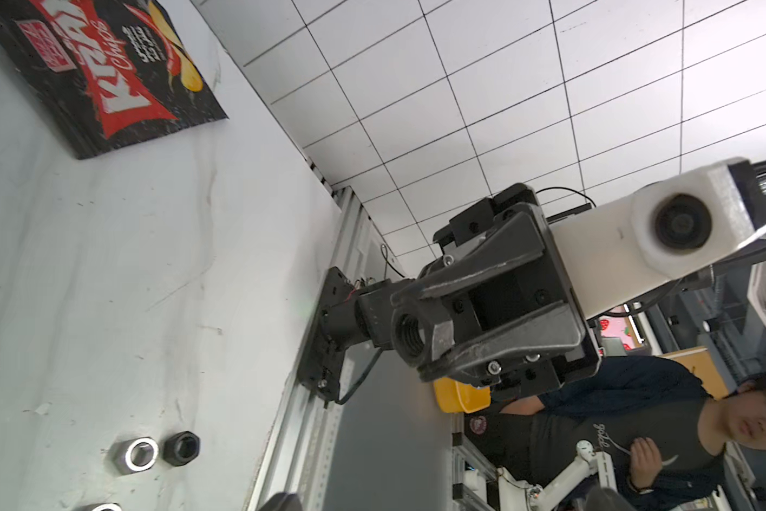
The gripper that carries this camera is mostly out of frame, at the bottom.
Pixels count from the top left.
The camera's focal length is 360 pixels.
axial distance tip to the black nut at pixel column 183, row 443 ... 16.7 cm
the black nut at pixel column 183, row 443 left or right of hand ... left
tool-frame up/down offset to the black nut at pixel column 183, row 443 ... down: 16.1 cm
